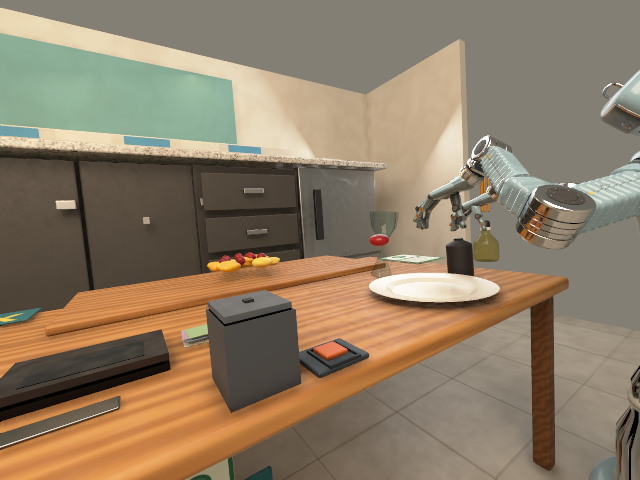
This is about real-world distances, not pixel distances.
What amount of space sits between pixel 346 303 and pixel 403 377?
122.7 cm

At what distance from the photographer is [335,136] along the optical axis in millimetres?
3872

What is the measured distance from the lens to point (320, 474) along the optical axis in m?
1.19

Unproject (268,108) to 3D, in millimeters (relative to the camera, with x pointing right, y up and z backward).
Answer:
(-599, 1529, -3345)

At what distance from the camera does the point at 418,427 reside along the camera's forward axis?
1412mm

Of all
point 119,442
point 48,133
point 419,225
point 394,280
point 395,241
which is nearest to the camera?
point 119,442

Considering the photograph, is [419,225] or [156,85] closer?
[419,225]

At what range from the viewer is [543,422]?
1.13m

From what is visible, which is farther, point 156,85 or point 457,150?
point 457,150

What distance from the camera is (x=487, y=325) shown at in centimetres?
76.6

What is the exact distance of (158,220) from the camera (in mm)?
2178

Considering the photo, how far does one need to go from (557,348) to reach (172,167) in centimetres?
317.0

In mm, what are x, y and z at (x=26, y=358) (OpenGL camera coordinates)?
(-687, -278, -674)

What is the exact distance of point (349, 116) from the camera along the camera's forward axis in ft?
13.11

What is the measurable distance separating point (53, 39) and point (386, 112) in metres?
3.41

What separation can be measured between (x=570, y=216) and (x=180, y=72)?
3347 millimetres

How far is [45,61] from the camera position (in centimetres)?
229.0

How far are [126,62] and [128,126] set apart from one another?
56.6cm

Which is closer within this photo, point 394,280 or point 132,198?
point 394,280

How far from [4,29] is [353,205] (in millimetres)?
3174

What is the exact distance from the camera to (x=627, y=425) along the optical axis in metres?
0.76

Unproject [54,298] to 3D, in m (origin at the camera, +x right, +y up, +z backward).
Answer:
(-1.723, -0.380, -1.867)

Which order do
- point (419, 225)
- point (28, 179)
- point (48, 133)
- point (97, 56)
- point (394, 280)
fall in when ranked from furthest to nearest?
point (97, 56) > point (48, 133) > point (28, 179) > point (394, 280) > point (419, 225)
